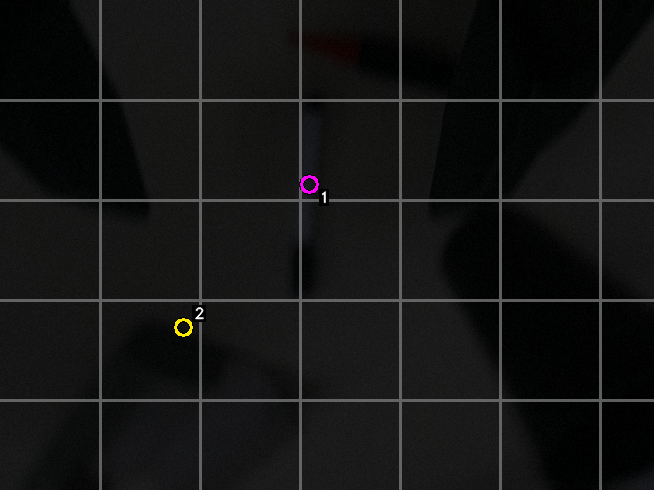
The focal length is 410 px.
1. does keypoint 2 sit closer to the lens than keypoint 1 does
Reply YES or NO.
NO
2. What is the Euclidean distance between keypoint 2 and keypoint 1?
11.4 centimetres
